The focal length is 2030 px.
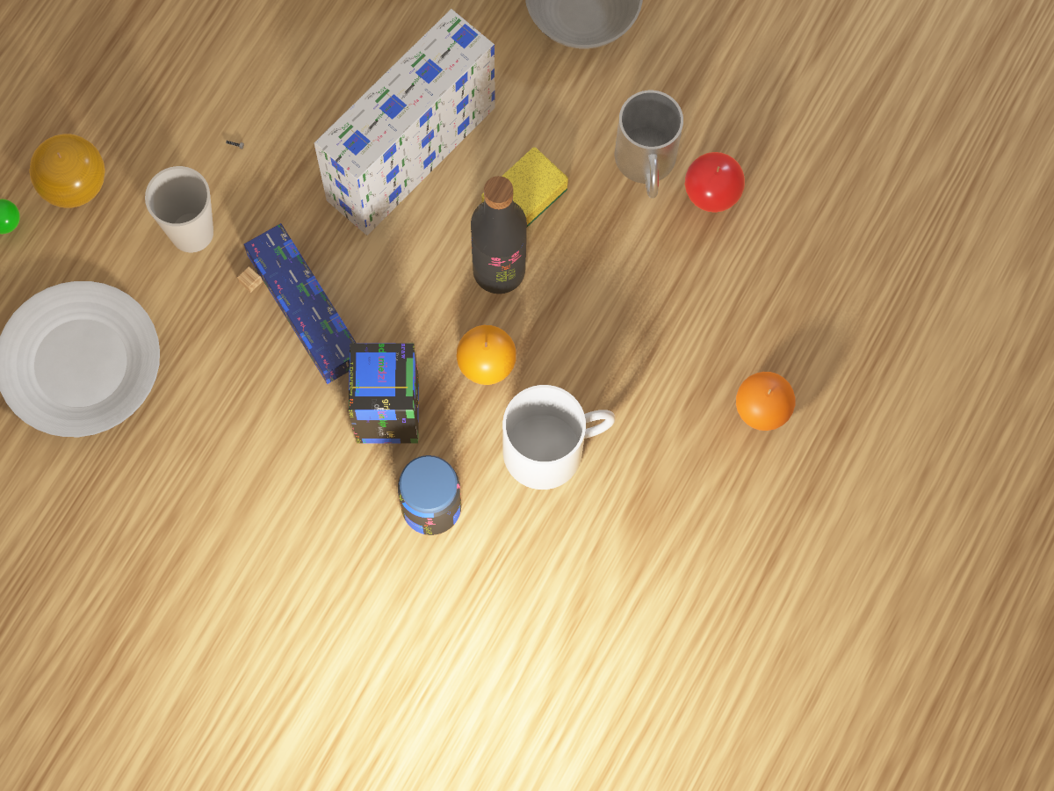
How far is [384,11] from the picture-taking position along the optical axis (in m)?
2.39

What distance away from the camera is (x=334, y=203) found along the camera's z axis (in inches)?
90.63

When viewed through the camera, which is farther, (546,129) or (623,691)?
(546,129)

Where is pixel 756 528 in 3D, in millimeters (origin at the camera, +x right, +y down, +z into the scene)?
(251, 145, 2211)

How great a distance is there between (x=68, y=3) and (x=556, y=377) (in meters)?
0.73

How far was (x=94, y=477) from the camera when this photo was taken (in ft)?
7.28

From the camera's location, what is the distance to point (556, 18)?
2.38m

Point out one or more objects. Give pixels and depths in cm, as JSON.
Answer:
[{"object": "bottle", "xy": [498, 238], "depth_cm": 214.2}]

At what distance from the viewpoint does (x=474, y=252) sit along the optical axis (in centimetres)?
220.7

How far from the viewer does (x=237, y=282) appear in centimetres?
228.8

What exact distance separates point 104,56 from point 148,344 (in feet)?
1.21

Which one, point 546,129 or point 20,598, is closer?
point 20,598

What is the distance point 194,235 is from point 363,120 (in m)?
0.24

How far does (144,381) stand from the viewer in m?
2.23

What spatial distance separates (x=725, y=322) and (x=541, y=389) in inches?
10.04

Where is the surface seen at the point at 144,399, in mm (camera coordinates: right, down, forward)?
(-420, 4, 2225)

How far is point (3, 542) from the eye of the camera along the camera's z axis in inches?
86.52
